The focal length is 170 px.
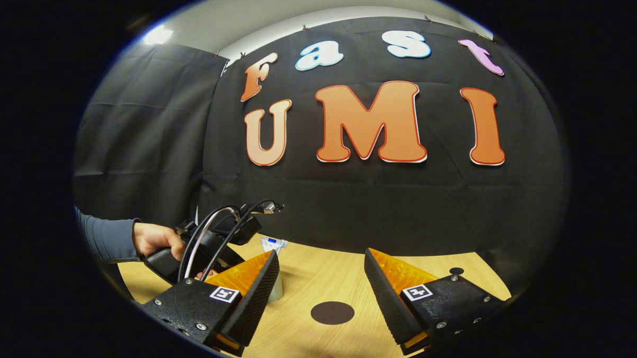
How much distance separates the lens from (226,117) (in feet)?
2.769

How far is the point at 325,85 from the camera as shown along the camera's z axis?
1.822ft

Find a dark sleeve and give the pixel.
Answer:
(104, 236)

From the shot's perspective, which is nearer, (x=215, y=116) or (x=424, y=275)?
(x=424, y=275)

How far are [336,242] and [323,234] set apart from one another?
59 millimetres

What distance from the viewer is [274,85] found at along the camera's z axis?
27.00 inches

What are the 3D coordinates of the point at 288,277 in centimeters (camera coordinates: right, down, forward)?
(-9.1, 31.8, 43.1)

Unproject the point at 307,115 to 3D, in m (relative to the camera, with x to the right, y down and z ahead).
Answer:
(-0.042, -0.257, 0.589)

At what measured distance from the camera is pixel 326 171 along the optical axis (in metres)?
0.577

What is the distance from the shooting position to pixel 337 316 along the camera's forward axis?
0.837 ft

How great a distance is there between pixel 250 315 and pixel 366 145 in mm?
507

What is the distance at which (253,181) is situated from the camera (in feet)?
2.529

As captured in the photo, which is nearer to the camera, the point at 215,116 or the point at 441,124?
the point at 441,124

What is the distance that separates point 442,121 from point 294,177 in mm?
543

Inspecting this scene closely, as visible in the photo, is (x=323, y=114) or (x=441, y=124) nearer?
(x=441, y=124)

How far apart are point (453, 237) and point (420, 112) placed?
44.7 centimetres

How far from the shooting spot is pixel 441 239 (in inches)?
16.93

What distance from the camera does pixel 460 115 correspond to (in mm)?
350
